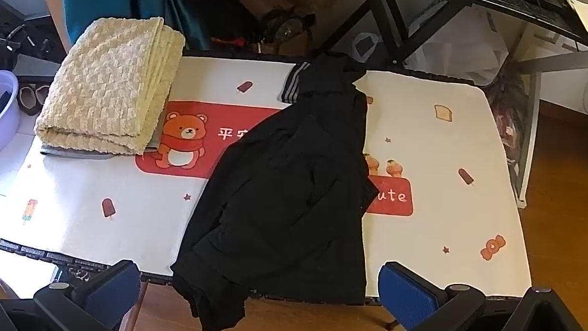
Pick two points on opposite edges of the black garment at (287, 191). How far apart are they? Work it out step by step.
Physical size ≈ 28.2 cm
Opposite edges: (198, 201), (371, 182)
Size in the image = √((371 − 198)² + (201 − 182)²) = 174 px
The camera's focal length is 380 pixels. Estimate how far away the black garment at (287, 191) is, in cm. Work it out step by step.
Depth = focal length × physical size / size in the image = 380 × 28.2 / 174 = 61.6 cm
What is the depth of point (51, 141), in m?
0.618
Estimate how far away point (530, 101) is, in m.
1.049
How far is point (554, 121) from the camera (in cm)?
136.4
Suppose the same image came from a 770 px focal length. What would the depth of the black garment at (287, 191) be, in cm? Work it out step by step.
Depth = focal length × physical size / size in the image = 770 × 28.2 / 174 = 124.8 cm
